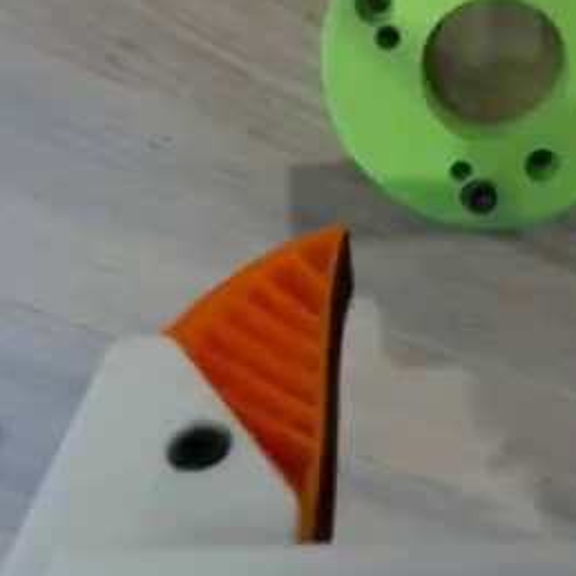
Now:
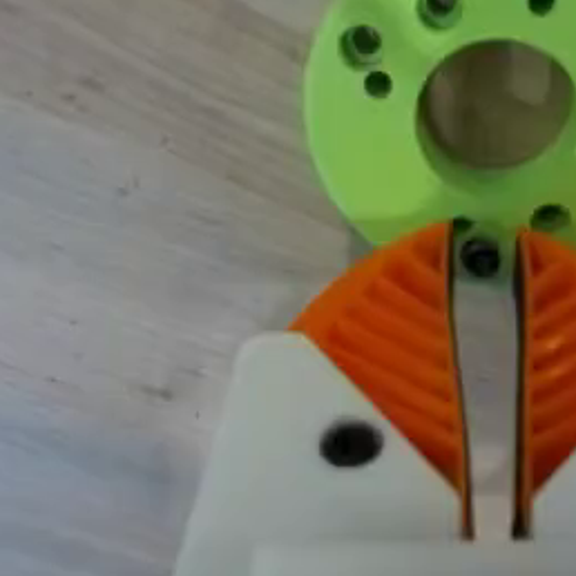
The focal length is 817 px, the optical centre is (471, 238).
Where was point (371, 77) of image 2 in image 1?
[382, 30]
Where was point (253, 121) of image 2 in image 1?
[274, 79]
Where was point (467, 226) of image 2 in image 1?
[467, 171]
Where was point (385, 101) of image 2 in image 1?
[394, 52]
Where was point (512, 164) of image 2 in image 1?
[508, 118]
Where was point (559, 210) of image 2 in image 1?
[550, 156]
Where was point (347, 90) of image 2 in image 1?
[360, 42]
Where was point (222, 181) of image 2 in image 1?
[245, 136]
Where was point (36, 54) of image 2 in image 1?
[82, 17]
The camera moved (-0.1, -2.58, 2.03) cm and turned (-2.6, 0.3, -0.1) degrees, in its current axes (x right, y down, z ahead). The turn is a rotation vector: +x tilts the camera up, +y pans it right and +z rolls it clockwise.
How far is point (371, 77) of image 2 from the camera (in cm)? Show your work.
Match in image 1: (382, 30)
Lens distortion: small
Without the rotation = (382, 30) rotated by (2.6, -0.3, 0.1) degrees = (377, -10)
Disparity in y = -10 - 77 = -87 px
Pixels from centre = -10 - 238 = -248 px
Depth = (focal length * move down - pixels from centre * move ahead) / disparity = (817 * (-2.58) - (-248) * 2.03) / (-87) = (-2107.86 - (-503.44)) / (-87) = -1604.42 / (-87) = 18.4 cm
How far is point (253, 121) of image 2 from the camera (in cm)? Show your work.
Match in image 1: (274, 79)
Lens distortion: small
Without the rotation = (274, 79) rotated by (2.6, -0.3, 0.1) degrees = (268, 40)
Disparity in y = 40 - 121 = -81 px
Pixels from centre = 40 - 238 = -198 px
Depth = (focal length * move down - pixels from centre * move ahead) / disparity = (817 * (-2.58) - (-198) * 2.03) / (-81) = (-2107.86 - (-401.94)) / (-81) = -1705.92 / (-81) = 21.1 cm
